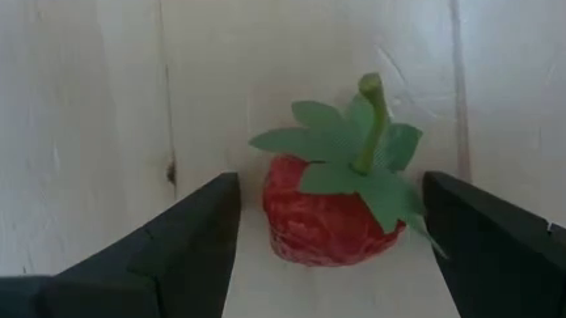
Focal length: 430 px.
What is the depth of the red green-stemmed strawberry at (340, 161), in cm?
9.9
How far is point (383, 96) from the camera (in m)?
0.100
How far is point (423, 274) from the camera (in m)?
0.106
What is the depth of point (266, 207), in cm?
9.8
